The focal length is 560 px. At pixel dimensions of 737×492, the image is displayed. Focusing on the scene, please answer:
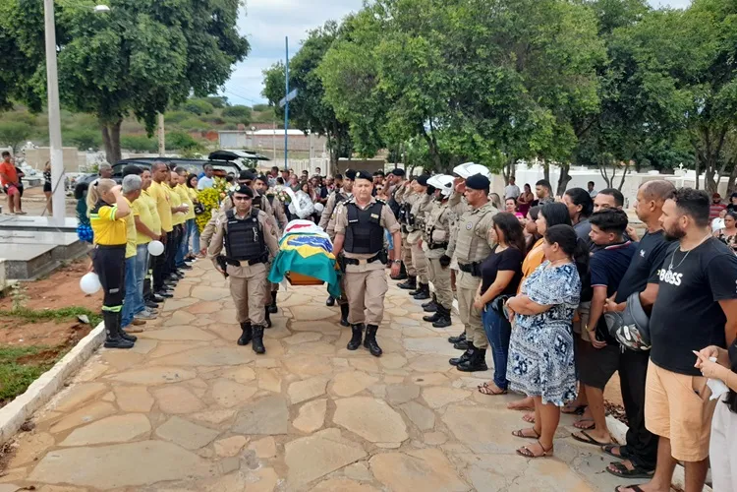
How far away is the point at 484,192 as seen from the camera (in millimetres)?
5188

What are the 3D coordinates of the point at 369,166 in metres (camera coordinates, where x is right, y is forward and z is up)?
(0.08, 29.98, 4.27)

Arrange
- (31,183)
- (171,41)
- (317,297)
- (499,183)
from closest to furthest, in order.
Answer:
(317,297) → (171,41) → (499,183) → (31,183)

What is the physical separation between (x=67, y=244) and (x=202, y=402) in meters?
6.15

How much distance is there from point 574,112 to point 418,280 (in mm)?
7377

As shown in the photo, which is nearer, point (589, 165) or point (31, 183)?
point (31, 183)

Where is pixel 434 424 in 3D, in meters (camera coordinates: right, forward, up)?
(0.51, 4.29, -1.38)

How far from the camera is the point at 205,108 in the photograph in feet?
262

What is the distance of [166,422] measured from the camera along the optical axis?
13.7 feet

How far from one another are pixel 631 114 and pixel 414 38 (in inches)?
259

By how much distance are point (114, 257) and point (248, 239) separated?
1279 mm

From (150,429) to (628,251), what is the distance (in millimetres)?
3615

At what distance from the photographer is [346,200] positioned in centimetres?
598

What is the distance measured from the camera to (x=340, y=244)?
5805mm

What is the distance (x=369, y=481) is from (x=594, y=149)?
1586 cm

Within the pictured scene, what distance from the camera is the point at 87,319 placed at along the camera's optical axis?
20.9 ft

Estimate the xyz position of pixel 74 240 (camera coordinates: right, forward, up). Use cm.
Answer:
(-509, 961, 9)

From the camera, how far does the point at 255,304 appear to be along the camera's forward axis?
5617 millimetres

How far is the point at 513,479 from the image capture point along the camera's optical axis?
3545 mm

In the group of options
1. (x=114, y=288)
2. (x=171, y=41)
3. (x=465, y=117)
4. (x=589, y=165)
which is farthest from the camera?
(x=589, y=165)

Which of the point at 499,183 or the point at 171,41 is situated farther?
the point at 499,183

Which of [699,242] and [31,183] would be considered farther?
[31,183]

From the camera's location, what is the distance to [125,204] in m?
5.17
